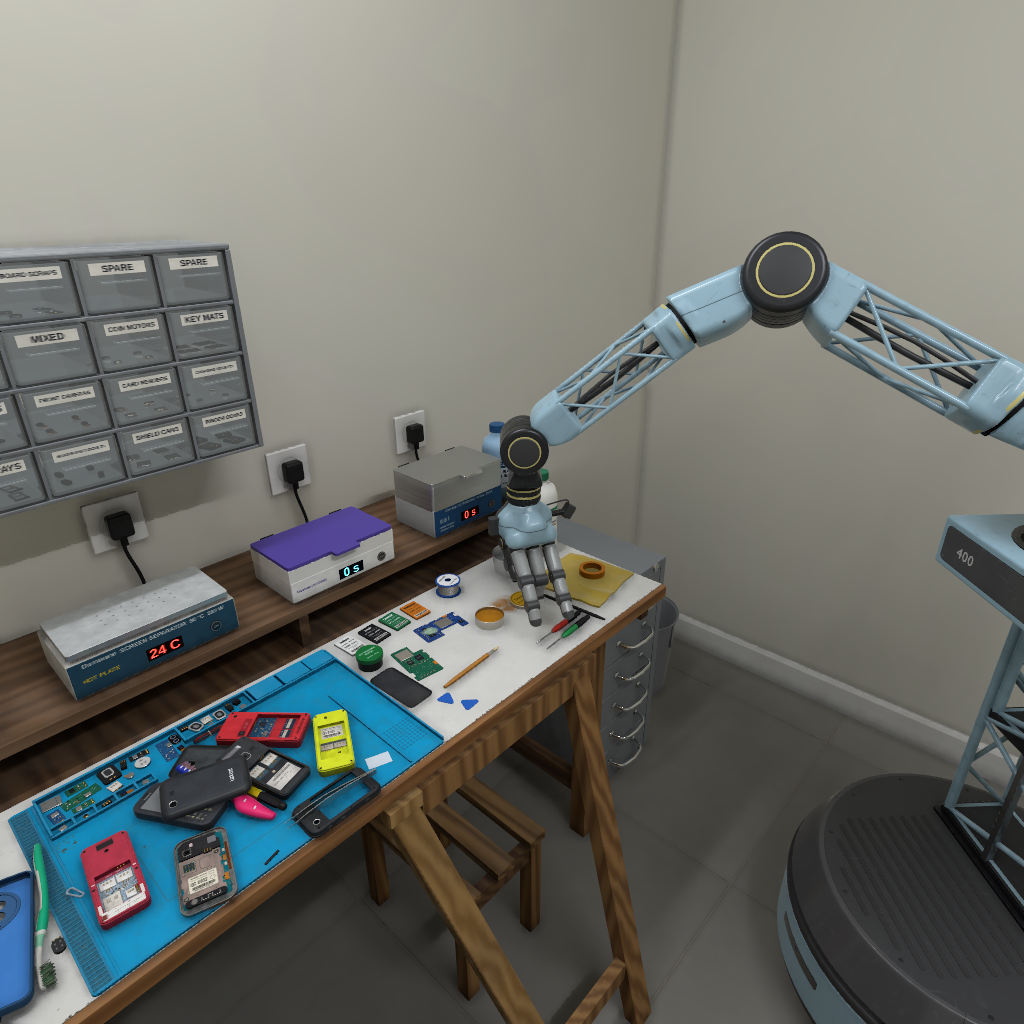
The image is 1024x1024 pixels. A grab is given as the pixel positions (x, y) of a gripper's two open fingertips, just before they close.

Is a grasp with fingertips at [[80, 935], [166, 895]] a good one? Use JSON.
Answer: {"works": false, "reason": "off_balance"}

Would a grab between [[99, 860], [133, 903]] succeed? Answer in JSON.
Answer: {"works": false, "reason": "too_narrow"}

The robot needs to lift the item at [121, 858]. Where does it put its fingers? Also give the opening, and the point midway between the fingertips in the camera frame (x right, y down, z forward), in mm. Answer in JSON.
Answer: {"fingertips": [[77, 900], [151, 860]], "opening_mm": 74, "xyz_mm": [-439, 408, 744]}

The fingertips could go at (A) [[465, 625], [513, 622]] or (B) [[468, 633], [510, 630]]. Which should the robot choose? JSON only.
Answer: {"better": "A", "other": "slips"}

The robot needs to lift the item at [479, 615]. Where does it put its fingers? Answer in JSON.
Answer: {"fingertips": [[468, 620], [509, 619]]}

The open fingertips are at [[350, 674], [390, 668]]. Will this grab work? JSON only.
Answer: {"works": false, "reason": "slips"}

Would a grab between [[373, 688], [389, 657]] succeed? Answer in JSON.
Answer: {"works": false, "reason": "slips"}

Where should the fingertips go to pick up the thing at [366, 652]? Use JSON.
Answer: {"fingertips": [[350, 665], [389, 659]]}

